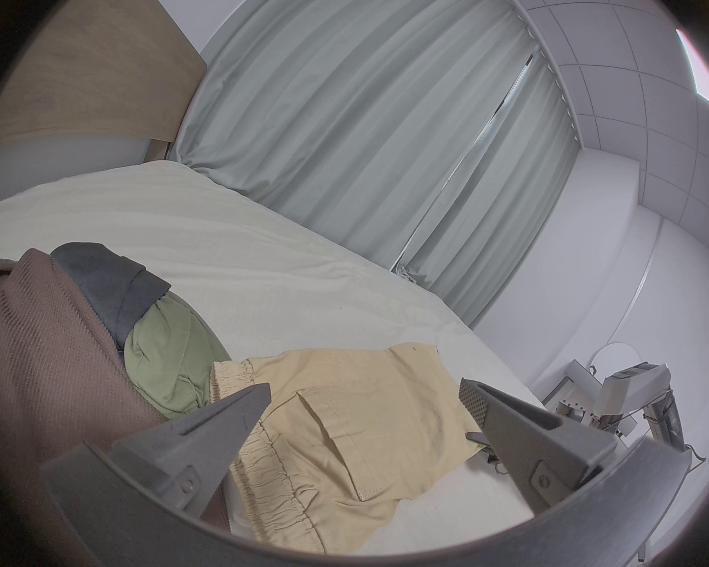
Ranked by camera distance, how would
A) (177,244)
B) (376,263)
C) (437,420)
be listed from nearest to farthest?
(437,420) → (177,244) → (376,263)

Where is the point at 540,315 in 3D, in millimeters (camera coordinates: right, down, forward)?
(1757, 303, 1477)

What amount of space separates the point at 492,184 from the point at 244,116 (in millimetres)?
1589

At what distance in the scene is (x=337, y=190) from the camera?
3.355 feet

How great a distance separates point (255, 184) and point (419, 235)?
1028 mm

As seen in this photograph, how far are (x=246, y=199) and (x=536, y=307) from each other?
2430mm

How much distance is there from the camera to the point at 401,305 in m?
0.77

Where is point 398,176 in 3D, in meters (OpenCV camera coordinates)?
(0.248, -0.610, 1.056)

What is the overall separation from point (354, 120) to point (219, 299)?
3.395ft

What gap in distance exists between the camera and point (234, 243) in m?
0.42

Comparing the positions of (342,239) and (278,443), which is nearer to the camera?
(278,443)

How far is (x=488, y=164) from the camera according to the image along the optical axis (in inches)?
43.63

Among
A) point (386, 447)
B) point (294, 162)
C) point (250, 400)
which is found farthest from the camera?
point (294, 162)

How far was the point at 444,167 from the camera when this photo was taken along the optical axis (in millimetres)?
1089

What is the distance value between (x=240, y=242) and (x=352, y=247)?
0.83 meters

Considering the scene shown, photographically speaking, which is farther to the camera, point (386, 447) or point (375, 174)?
point (375, 174)

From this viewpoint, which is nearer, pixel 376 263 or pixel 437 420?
pixel 437 420

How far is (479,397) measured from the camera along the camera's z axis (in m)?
0.07

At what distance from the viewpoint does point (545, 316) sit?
1.44 m

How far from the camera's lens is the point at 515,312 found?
1.66m

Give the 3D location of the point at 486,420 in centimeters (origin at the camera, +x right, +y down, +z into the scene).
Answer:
(5.6, 5.8, 6.6)

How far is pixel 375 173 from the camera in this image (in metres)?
1.02

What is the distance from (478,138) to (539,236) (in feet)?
4.37
